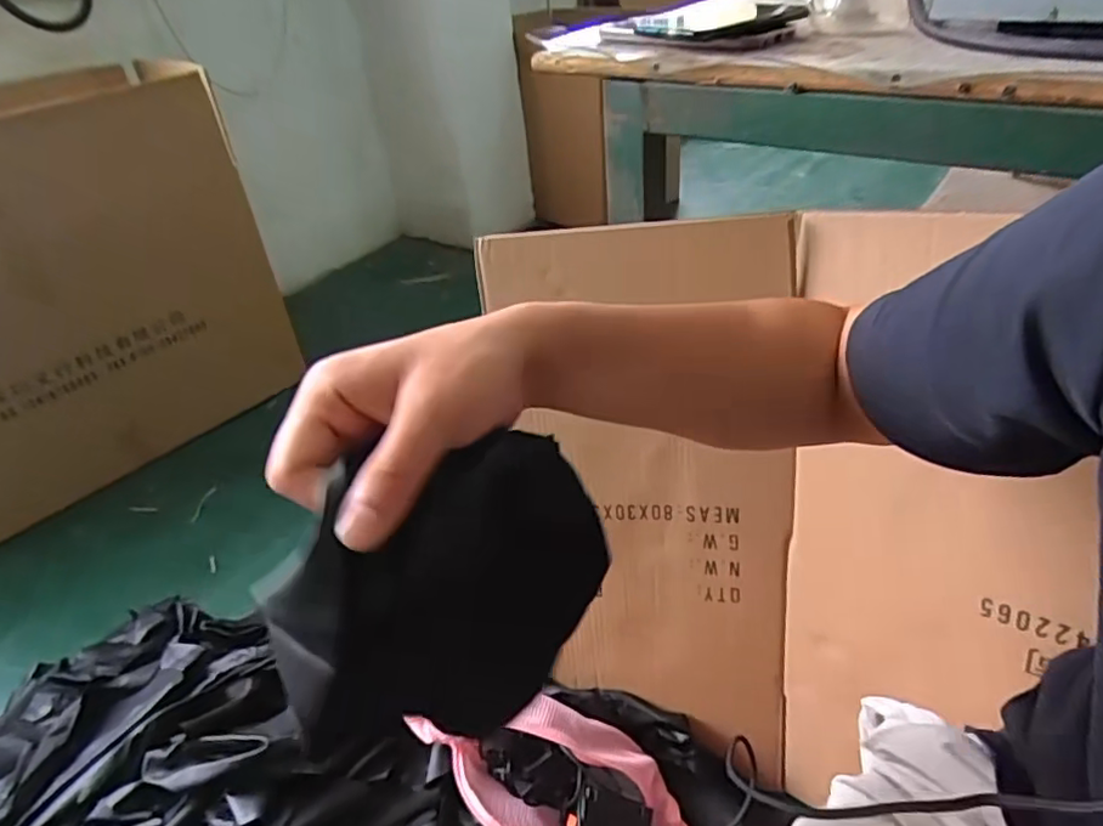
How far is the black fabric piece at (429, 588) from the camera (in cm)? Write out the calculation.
Edge pixels: (266, 600), (593, 600)
Real size ≈ 17.4 cm
Size in pixels = 593 − 266 = 327 px
Focal length ≈ 690 px
Depth = focal length × real size / size in pixels = 690 × 17.4 / 327 = 36.7 cm
